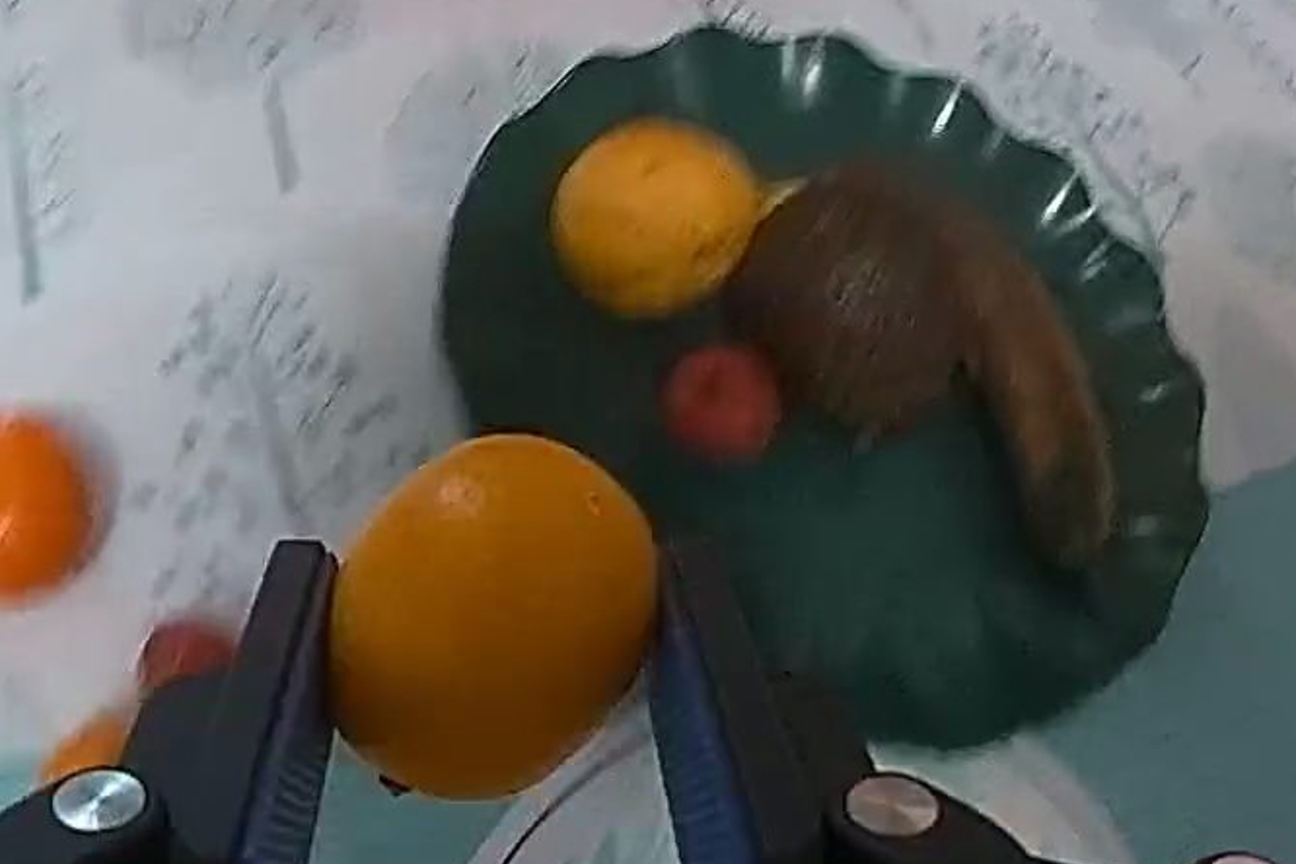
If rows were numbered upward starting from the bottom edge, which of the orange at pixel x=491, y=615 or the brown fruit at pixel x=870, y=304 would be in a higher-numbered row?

The brown fruit.

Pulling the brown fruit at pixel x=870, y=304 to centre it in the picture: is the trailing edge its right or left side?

Right.

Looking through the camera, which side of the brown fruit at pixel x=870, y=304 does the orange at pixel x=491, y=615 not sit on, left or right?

Right.

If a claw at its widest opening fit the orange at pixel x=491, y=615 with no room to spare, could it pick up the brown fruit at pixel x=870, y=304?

No.

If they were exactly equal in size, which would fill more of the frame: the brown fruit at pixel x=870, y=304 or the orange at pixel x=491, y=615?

The orange.

